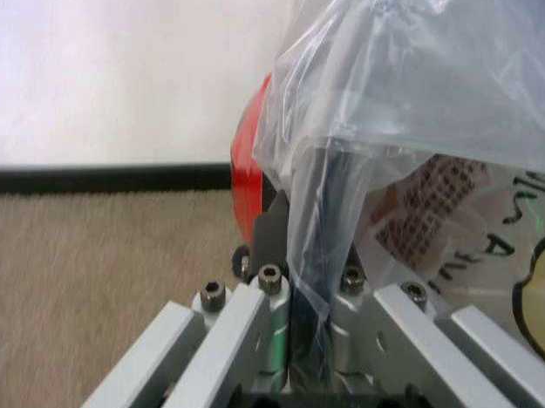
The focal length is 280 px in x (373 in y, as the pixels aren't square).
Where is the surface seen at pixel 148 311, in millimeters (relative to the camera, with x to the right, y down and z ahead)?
(-195, 128, 444)

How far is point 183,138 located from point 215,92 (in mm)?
90

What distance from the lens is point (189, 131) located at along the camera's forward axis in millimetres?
492

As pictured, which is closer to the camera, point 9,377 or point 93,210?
point 9,377

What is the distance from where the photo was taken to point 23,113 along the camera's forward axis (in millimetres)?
438

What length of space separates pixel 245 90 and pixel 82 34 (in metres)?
0.234

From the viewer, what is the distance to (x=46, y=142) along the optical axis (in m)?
0.471

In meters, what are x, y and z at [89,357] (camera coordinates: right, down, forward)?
(-0.265, 0.166, 0.403)

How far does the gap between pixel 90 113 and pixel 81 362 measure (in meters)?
0.284

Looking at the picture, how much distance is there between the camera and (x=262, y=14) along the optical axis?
0.402 m

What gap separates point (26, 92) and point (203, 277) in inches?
13.45

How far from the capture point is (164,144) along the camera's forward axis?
1.639 feet

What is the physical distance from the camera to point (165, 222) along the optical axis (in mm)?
533

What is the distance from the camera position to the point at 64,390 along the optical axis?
37.9 cm

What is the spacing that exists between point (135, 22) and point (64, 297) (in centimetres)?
33.9

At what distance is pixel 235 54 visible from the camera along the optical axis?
428 millimetres

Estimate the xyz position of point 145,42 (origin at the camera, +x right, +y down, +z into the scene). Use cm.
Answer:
(-18.2, -17.3, 40.2)

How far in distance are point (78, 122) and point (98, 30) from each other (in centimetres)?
13.1

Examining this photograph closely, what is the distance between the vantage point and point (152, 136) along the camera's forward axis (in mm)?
489
